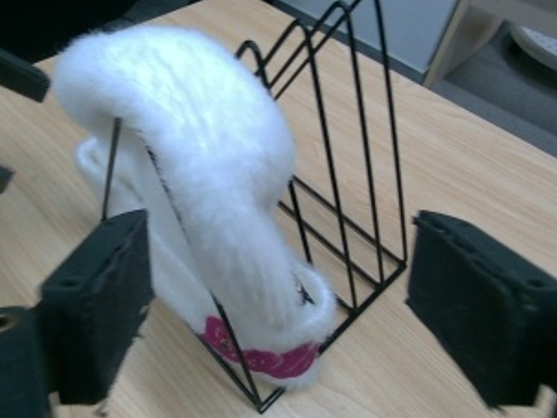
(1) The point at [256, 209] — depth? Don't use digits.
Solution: sixteen centimetres
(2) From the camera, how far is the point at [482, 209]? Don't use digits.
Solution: thirty-seven centimetres
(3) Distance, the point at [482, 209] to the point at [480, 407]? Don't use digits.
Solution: seventeen centimetres
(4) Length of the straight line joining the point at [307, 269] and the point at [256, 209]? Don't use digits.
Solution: seven centimetres
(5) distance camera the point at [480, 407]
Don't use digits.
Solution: twenty-seven centimetres
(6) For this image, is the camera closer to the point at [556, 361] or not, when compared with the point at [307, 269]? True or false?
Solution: true
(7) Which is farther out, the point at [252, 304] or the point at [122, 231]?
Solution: the point at [252, 304]
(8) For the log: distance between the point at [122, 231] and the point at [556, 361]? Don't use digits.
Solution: eight centimetres
